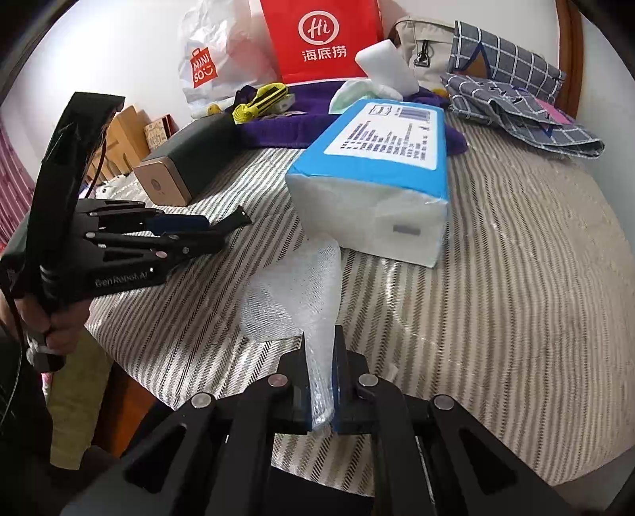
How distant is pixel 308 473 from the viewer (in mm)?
91

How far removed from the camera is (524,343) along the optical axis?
0.106 meters

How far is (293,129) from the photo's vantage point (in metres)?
0.250

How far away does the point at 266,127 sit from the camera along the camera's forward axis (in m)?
0.256

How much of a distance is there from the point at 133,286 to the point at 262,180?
0.174 m

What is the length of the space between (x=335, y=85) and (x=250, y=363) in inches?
17.84

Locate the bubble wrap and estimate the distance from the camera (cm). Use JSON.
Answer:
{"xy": [294, 294], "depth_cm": 13.7}

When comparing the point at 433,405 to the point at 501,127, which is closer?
the point at 433,405

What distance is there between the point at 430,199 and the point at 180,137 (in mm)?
276

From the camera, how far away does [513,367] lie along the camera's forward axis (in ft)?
0.330

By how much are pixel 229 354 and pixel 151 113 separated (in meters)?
1.088

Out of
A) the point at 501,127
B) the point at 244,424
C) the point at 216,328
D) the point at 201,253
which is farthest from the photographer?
the point at 501,127

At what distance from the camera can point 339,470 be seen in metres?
0.090

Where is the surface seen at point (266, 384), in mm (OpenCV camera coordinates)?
(-19, 39, 75)

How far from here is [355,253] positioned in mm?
163

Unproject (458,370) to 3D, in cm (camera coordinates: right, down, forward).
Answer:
(7.3, 5.5, 10.9)

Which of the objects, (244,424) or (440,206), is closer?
(244,424)

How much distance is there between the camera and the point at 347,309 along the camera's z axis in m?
0.141
